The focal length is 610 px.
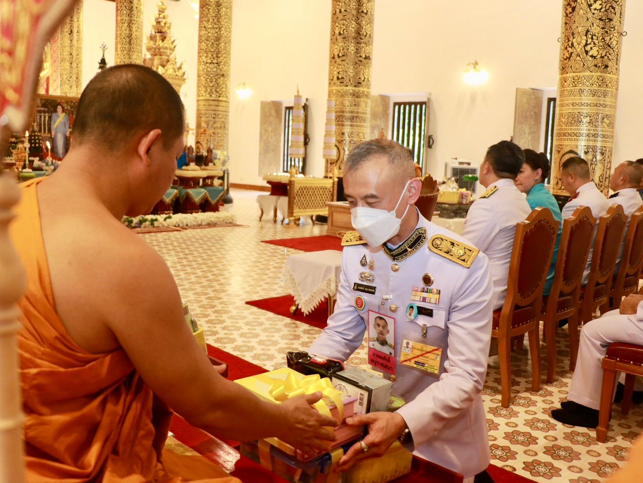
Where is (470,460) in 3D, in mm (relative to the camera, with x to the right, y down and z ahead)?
(492, 721, 2014)

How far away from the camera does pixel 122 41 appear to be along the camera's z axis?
17.2 meters

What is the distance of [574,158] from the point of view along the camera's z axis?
18.6ft

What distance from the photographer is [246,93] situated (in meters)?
21.7

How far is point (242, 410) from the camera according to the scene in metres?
1.24

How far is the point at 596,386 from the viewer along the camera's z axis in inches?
136

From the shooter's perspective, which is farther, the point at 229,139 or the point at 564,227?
the point at 229,139

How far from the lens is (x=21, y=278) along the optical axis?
557mm

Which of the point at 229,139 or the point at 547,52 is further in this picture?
the point at 229,139

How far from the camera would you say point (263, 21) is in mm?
20897

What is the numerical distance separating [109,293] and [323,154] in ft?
38.8

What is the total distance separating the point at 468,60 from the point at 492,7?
1.36 meters

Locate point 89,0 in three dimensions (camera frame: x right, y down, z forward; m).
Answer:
(-8.90, -9.24, 23.40)

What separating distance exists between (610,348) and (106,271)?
304 centimetres

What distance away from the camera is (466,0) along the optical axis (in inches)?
609

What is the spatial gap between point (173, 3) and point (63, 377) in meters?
25.7

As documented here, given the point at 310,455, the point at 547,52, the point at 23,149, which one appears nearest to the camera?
the point at 310,455

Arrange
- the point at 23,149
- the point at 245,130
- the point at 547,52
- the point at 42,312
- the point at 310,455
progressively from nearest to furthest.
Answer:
the point at 42,312 < the point at 310,455 < the point at 23,149 < the point at 547,52 < the point at 245,130

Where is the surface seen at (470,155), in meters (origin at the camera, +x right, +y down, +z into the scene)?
(3.81, -2.19, 15.61)

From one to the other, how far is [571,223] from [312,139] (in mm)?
16077

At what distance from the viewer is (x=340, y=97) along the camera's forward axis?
40.8 feet

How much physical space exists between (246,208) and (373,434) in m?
14.2
